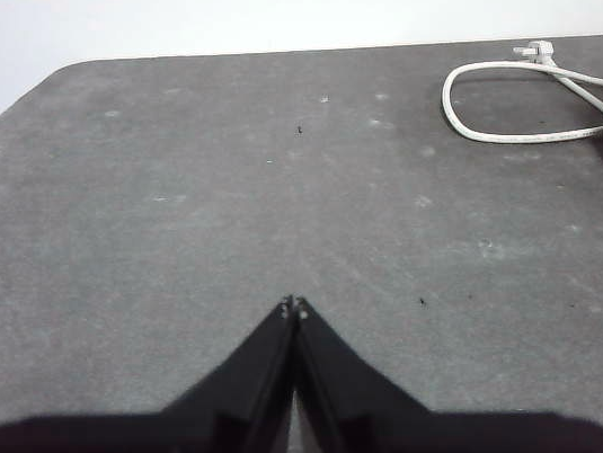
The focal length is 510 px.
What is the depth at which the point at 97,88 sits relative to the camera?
0.648m

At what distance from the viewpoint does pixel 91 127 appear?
0.542m

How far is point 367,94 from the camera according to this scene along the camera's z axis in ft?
1.927

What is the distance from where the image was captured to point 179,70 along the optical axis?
69.5cm

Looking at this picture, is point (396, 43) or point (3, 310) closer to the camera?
point (3, 310)

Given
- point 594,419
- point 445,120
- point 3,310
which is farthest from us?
point 445,120

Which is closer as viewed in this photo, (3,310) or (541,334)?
(541,334)

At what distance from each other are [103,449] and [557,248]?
34.2 centimetres

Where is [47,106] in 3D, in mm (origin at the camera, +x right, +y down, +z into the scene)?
(-300, -143, 601)

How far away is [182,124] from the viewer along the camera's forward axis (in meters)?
0.540

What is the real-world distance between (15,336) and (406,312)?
226 millimetres

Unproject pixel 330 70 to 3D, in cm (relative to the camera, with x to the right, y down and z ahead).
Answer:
(3.8, -20.4, 66.4)

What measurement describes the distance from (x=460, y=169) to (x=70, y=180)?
1.104ft

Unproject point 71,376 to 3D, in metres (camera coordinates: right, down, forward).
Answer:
(-0.121, 0.079, 0.271)

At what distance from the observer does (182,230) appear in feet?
1.236

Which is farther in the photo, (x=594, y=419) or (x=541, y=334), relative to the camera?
(x=541, y=334)

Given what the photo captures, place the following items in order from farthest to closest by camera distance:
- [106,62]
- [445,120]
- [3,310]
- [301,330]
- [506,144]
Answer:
[106,62] > [445,120] > [506,144] > [3,310] > [301,330]

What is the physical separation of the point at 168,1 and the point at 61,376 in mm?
592

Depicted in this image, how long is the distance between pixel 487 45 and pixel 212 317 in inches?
23.65

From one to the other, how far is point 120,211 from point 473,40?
1.924 feet

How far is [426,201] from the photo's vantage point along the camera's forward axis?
394mm

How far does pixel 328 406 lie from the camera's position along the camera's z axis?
0.081 m

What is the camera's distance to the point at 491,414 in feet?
0.193
